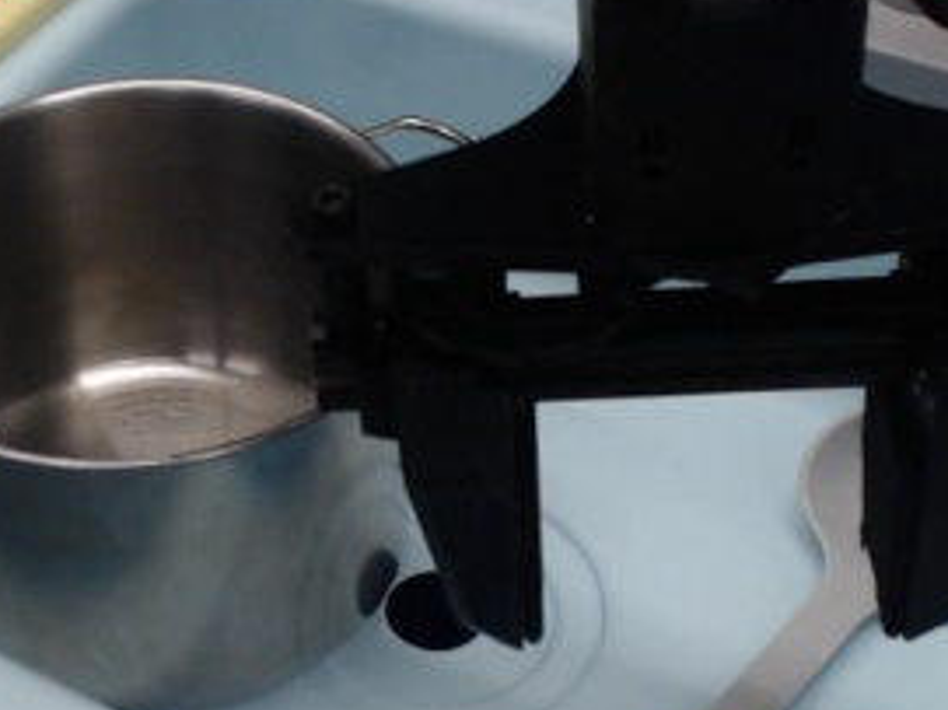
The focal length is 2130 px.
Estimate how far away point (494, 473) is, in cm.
26.6
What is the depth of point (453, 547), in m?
0.276
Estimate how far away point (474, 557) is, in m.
0.277
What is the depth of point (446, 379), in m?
0.257
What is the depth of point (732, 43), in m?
0.226
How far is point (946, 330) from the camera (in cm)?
25.5
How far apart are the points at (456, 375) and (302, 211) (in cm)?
2.7
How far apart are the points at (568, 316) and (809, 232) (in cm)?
3.5
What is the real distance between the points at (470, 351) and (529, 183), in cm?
2.2
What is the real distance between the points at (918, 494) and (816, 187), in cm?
5.7
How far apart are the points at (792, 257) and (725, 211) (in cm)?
1.0
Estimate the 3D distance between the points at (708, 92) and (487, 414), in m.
0.050
